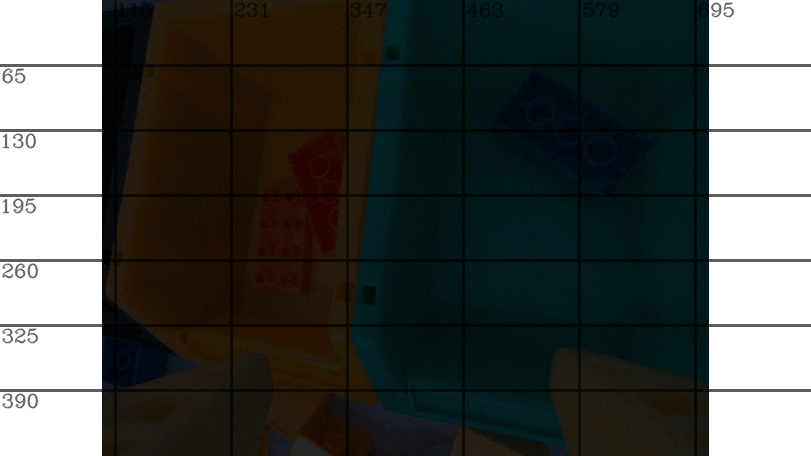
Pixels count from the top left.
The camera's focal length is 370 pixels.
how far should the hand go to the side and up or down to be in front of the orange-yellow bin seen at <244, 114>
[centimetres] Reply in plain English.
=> Roughly 9.9 centimetres to the left and 3.9 centimetres up.
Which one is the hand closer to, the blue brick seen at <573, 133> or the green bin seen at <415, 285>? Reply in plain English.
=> Closest is the green bin.
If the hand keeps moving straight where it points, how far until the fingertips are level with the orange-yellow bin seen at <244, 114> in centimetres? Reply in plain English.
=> About 16.3 centimetres along the axis.
